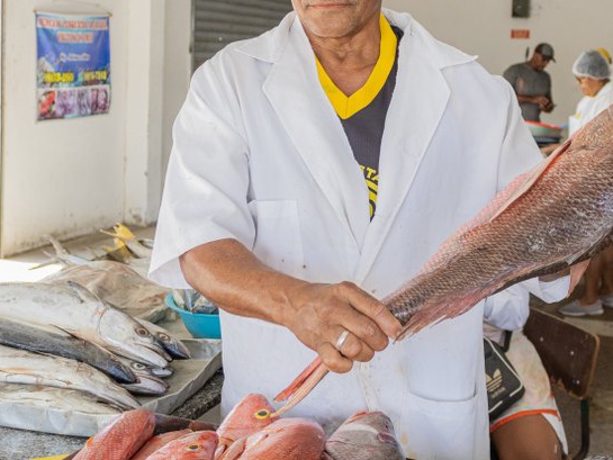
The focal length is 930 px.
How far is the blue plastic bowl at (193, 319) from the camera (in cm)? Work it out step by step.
Edges: (166, 303), (220, 324)
Real size ≈ 18.2 cm
Apparent size = √((220 − 166)² + (324 − 303)²) = 58 px
Depth = focal length × real size ÷ apparent size = 930 × 18.2 ÷ 58 = 291.8 cm
